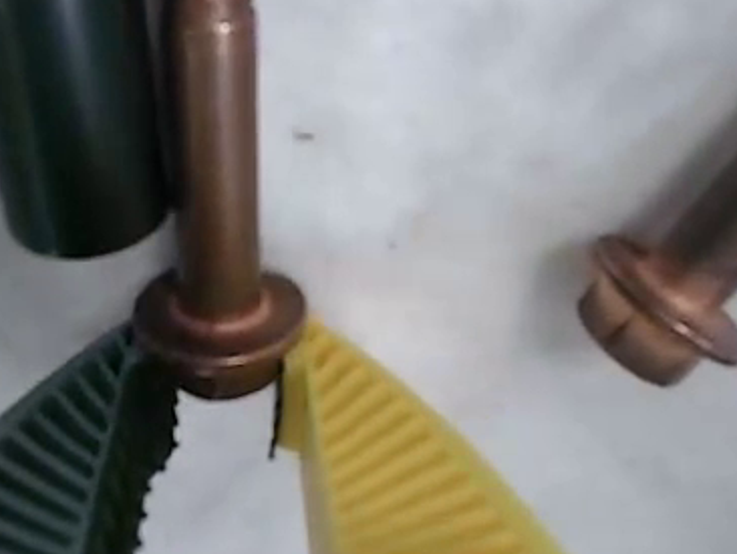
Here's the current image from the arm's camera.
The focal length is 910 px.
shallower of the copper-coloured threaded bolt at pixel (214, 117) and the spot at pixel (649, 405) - The copper-coloured threaded bolt at pixel (214, 117)
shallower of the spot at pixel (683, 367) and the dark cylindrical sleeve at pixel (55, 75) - The dark cylindrical sleeve at pixel (55, 75)
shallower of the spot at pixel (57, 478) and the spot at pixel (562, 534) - The spot at pixel (57, 478)
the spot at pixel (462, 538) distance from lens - 9.5 cm
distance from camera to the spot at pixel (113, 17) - 8.0 cm
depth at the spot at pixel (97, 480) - 9.4 cm
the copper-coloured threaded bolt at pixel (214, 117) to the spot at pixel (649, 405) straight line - 7.9 cm
